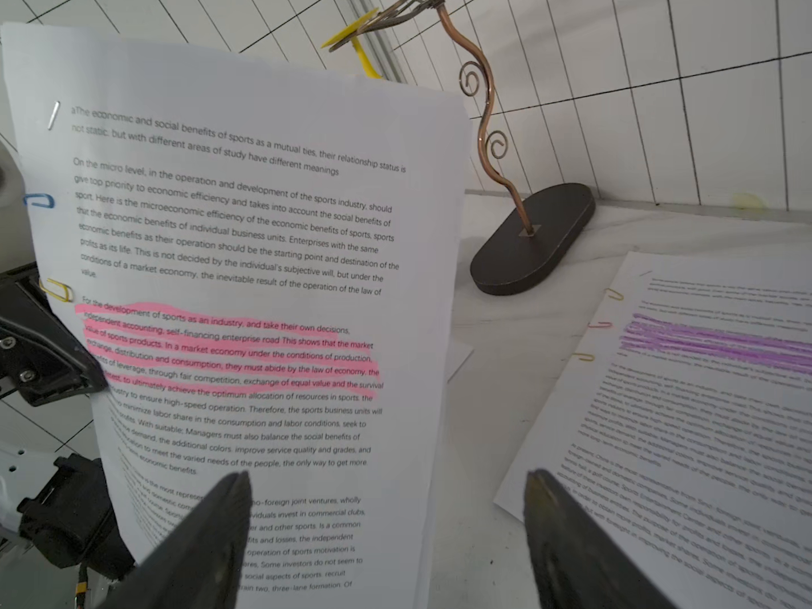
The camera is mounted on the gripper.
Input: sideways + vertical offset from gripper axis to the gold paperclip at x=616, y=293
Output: Right: 25 cm, then down: 11 cm
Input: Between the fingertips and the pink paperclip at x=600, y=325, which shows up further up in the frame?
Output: The pink paperclip at x=600, y=325
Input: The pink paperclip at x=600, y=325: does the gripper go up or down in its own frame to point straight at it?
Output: Down
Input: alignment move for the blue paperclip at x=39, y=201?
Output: Left: 14 cm, then up: 4 cm
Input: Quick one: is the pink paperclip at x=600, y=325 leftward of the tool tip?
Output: No
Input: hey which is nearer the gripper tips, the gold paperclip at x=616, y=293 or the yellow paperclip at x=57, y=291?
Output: The yellow paperclip
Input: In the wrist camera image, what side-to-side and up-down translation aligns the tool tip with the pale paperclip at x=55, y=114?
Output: Left: 12 cm, then up: 7 cm
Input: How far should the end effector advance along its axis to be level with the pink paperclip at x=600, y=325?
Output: 27 cm
